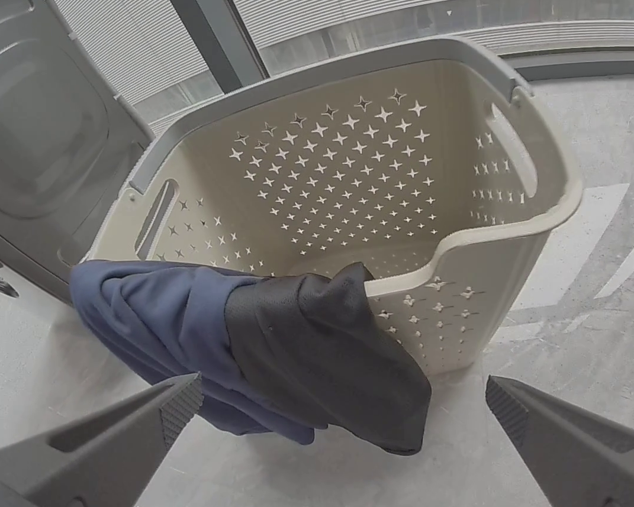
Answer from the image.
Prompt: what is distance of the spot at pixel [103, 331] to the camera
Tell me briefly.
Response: Approximately 211 mm.

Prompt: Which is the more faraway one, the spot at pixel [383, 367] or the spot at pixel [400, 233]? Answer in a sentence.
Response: That's the spot at pixel [400, 233].

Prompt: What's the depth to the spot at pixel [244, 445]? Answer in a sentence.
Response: It's about 452 mm away.

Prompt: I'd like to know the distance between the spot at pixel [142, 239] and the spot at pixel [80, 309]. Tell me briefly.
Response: 116 mm

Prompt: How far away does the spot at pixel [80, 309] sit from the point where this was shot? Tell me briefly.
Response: 209 mm from the camera.

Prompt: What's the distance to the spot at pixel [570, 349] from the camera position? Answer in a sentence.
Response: The depth is 349 mm.

